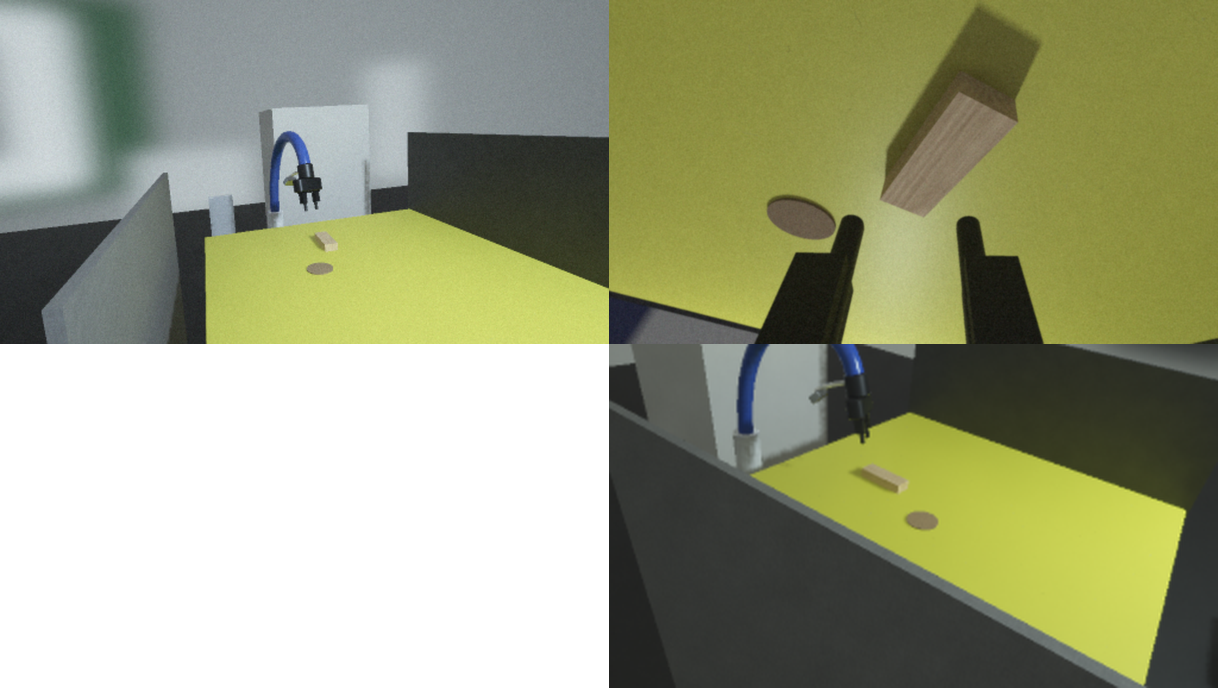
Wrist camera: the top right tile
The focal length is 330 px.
[request] How far from the tips of my gripper is the coaster? Report lengths in millimeters. Roughly is fine.
[reply] 303
[request] Determine the left-right offset of the block from the fingertips. Report lengths in millimeters. Roughly is fine. Count right as positive.
[reply] 27
[request] Still short of the block after the jaws advance 200 millimetres straight ahead?
[reply] no
